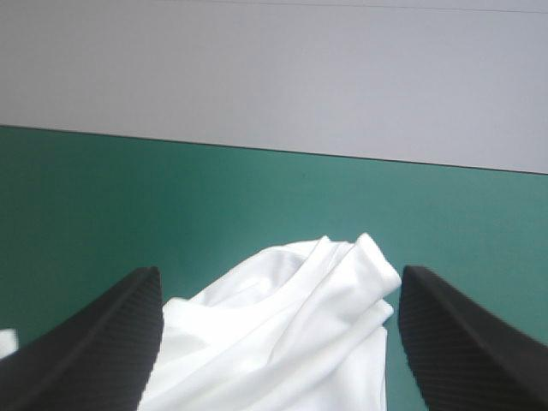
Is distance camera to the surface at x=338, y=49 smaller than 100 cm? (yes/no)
Yes.
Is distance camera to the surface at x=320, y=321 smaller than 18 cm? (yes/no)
No.
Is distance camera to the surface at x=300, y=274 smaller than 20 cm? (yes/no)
No.
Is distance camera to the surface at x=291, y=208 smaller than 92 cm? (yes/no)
Yes.
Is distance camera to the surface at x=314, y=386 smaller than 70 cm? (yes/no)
Yes.
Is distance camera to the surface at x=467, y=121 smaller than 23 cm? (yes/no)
No.
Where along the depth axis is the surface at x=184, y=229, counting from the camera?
About 39.7 cm.
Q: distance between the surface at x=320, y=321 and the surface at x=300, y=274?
About 4.0 cm.
